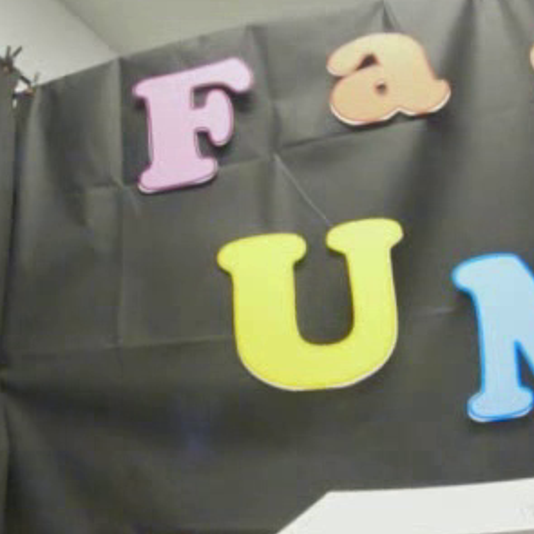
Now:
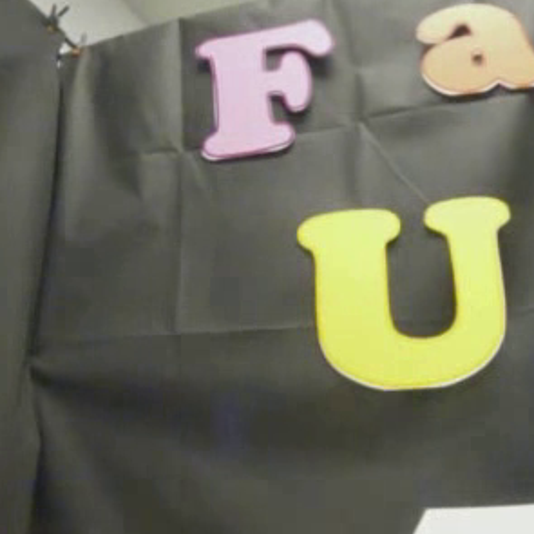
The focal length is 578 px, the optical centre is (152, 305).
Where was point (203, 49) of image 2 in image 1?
[140, 89]
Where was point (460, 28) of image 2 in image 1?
[367, 58]
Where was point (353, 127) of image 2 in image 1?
[269, 158]
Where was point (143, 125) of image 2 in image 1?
[88, 162]
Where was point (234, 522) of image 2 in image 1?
[172, 506]
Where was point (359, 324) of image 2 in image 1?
[270, 335]
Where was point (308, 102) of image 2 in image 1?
[230, 136]
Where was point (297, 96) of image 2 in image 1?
[220, 131]
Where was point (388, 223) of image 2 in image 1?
[295, 245]
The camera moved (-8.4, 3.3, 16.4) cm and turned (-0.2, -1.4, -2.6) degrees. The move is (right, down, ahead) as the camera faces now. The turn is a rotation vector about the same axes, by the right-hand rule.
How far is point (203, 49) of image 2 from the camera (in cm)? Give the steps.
Match in image 1: (140, 89)
Lens distortion: too large to triangulate
Depth by eye ≈ 118.4 cm
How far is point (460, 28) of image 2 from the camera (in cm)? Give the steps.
Match in image 1: (367, 58)
Lens distortion: too large to triangulate
Depth by eye ≈ 91.9 cm
